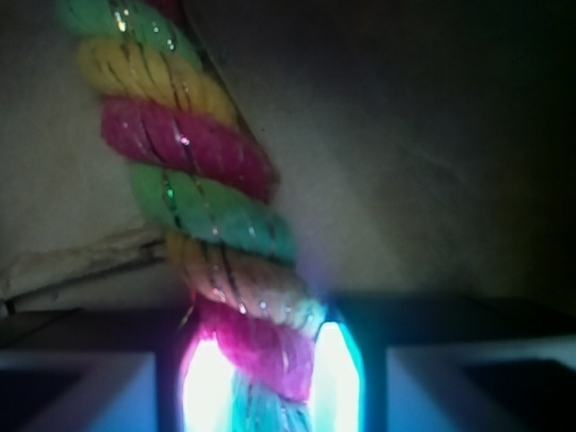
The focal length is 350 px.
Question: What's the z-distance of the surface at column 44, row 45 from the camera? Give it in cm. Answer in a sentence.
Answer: As far as I can tell, the surface at column 44, row 45 is 5.9 cm from the camera.

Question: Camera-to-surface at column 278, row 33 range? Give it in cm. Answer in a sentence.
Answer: The distance between the lens and the surface at column 278, row 33 is 6.3 cm.

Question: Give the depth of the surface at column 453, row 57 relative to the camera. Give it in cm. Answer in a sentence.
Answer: In camera coordinates, the surface at column 453, row 57 has a depth of 6.7 cm.

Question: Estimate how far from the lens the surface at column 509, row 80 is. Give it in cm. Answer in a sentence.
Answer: In camera coordinates, the surface at column 509, row 80 has a depth of 6.9 cm.

